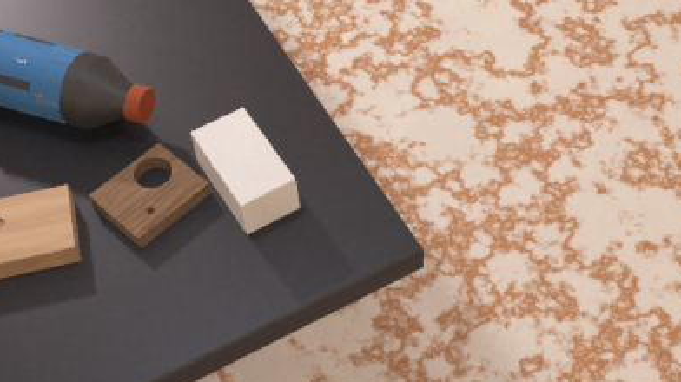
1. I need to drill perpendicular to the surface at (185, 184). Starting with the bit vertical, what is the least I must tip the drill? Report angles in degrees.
0°.
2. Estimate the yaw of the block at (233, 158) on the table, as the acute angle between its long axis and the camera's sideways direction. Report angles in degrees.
60°.
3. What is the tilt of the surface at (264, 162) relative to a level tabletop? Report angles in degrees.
0°.
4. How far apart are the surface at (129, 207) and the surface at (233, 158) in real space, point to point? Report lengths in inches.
3.6 inches.
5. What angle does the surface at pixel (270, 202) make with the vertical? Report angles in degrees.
1°.
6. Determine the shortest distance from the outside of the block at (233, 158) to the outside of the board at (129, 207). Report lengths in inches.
0.2 inches.
